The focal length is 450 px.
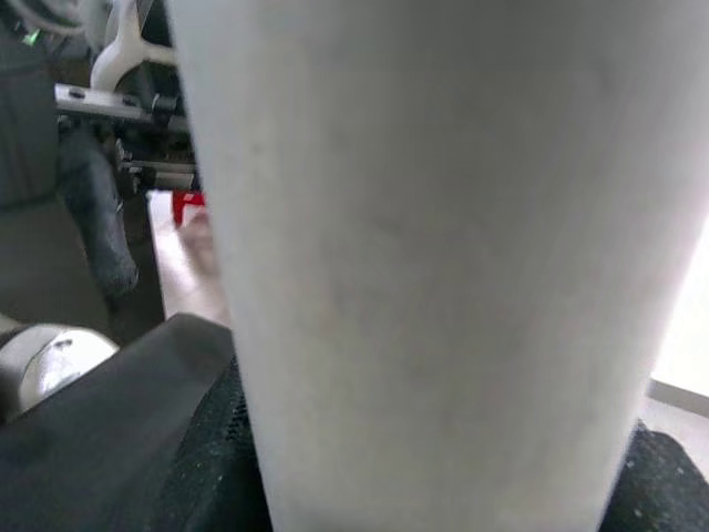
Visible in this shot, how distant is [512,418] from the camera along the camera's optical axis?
0.052 m

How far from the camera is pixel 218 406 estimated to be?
0.221 feet

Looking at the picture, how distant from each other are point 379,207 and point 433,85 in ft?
0.039

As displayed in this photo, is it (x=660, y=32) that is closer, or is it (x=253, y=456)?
(x=660, y=32)

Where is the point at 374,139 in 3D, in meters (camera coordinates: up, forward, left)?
(0.012, 0.041, -0.002)

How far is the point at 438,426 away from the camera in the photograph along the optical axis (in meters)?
0.052

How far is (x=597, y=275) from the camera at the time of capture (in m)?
0.045

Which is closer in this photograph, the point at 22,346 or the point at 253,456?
the point at 253,456

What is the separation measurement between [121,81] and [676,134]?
19.2 centimetres

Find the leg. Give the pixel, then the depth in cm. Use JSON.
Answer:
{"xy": [444, 255], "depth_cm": 4.4}

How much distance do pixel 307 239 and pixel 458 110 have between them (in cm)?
1.9

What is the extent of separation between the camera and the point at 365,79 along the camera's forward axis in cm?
3.9

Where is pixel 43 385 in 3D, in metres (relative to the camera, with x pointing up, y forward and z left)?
(-0.066, 0.246, 0.176)

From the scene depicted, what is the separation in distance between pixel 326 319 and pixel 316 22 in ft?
0.097

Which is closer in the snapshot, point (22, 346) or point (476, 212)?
point (476, 212)

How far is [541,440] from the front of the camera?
0.054m

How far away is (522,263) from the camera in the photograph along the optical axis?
4.4 centimetres

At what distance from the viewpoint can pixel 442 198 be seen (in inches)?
1.64
